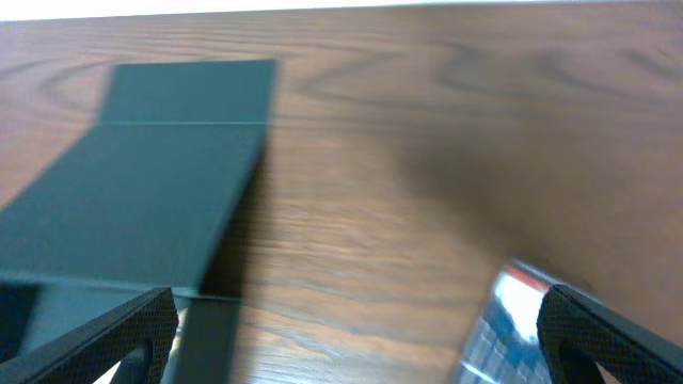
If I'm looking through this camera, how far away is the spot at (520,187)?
28.9 centimetres
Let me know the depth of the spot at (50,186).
30.5 centimetres
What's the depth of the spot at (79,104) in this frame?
38.2 centimetres
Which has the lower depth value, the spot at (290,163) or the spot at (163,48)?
The spot at (290,163)
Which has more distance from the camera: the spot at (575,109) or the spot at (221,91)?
The spot at (221,91)
